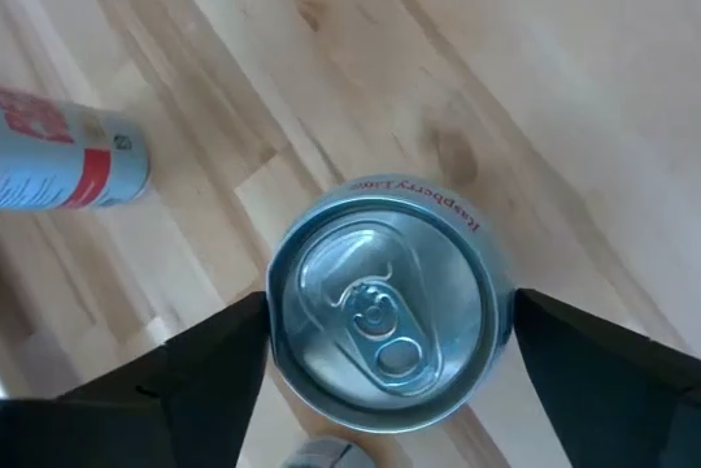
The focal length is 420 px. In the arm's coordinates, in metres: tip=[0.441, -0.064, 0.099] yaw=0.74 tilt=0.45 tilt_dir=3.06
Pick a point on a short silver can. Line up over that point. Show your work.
Short silver can: at (388, 317)
Spot straight below the gripper: (397, 311)
Error right in the image ≈ 0.001 m
Error up in the image ≈ 0.001 m
Image right, in the arm's axes = (cos(yaw), sin(yaw)) = (cos(0.74), sin(0.74)) = (0.738, 0.674)
Image up, in the arm's axes = (-sin(yaw), cos(yaw)) = (-0.674, 0.738)
Move = error right × image right + error up × image up = 0.001 × (0.738, 0.674) + 0.001 × (-0.674, 0.738) = (0.000, 0.001) m
New position = tip + move = (0.441, -0.064) + (0.000, 0.001) = (0.441, -0.063) m
Distance to move = √(0.000² + 0.001²) = 0.001 m
Lined up already (within 0.02 m)? 0.001 < 0.02, so yes
